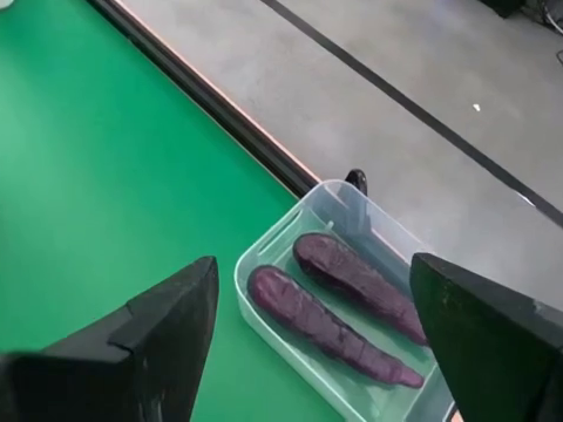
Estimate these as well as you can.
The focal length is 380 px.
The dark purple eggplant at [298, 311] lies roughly 213 millimeters from the fingertips.
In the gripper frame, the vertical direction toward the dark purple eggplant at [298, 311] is down.
